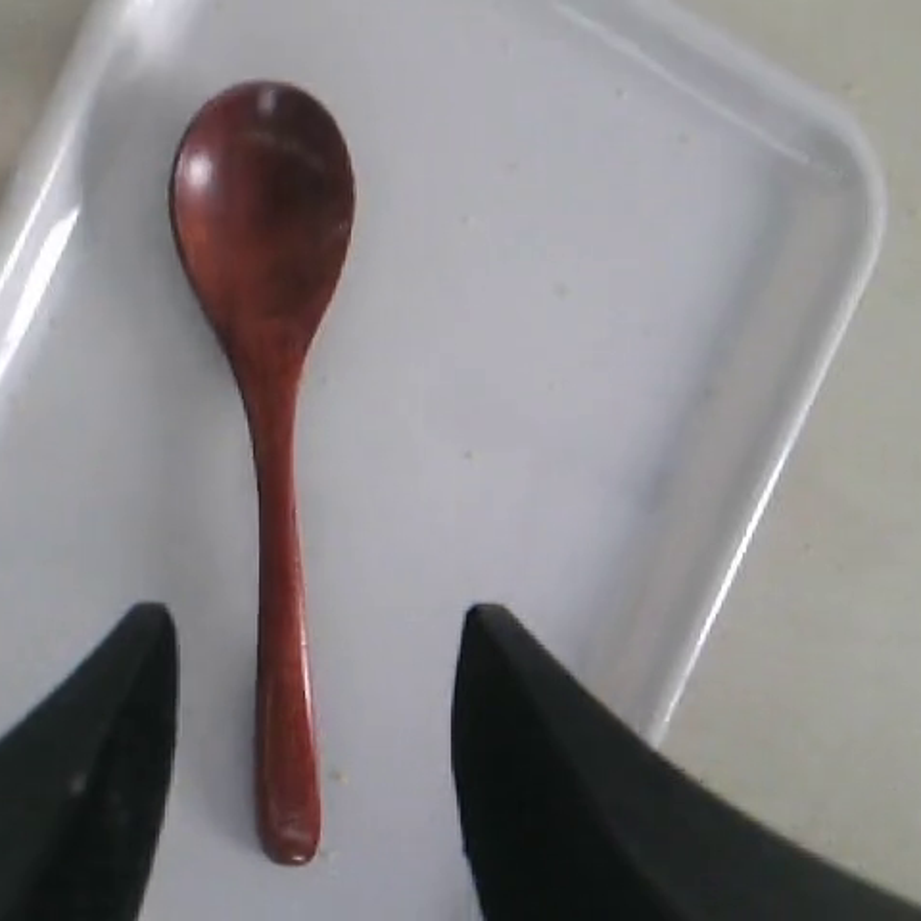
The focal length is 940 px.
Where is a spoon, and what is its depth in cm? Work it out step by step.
Pixel: (261, 183)
Opposite edges: (262, 83), (262, 849)
Apparent span = 849 - 83 = 766 px
Physical span ~ 18.0 cm
Depth = focal length * physical span / apparent span = 940 * 18.0 / 766 = 22.1 cm
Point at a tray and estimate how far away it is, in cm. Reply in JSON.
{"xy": [620, 225], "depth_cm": 24.1}
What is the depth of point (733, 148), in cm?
24.4
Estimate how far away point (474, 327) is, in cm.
23.6
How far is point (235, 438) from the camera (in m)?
0.23
